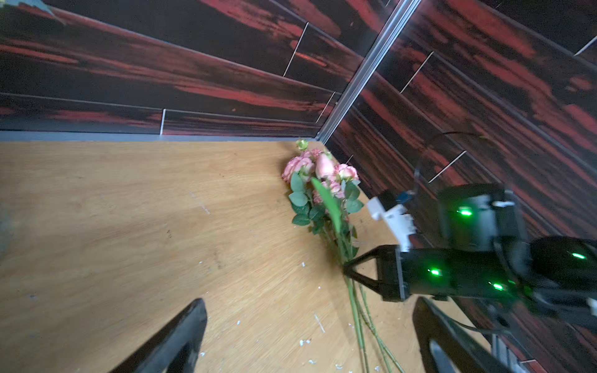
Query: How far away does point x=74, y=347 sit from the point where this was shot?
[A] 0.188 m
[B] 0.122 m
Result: A
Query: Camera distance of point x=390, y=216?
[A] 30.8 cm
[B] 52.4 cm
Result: A
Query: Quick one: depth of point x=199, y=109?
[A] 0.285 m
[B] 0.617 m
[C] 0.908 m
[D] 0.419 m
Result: D
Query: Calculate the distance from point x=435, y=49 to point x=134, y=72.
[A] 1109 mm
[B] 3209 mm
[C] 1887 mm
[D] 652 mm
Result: D
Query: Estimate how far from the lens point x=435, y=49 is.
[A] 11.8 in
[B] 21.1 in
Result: B
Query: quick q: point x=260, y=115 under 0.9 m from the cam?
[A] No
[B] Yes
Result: B
